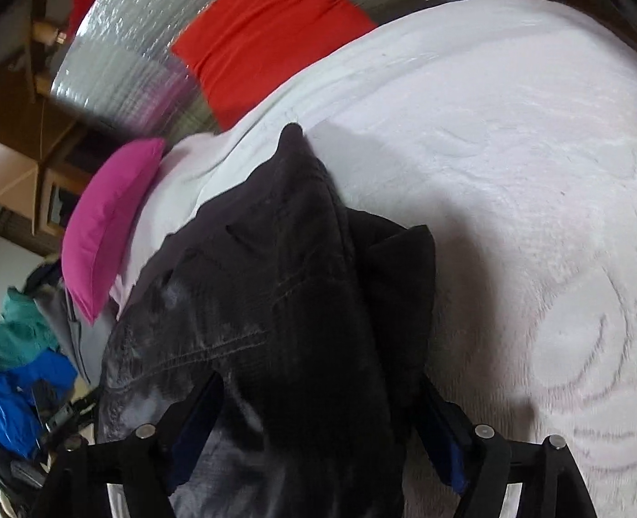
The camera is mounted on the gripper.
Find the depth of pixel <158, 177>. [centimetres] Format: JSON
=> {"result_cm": 52.5}
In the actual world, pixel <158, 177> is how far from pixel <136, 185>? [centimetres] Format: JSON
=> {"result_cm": 7.2}
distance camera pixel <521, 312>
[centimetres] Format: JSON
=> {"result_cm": 11.8}
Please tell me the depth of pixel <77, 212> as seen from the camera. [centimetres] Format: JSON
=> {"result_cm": 47.5}
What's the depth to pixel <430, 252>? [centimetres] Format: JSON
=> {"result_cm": 13.9}
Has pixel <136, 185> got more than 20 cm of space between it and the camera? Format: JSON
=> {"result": true}
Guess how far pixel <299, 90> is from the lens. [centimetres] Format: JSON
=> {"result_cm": 42.9}
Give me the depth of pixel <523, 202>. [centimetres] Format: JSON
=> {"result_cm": 13.7}
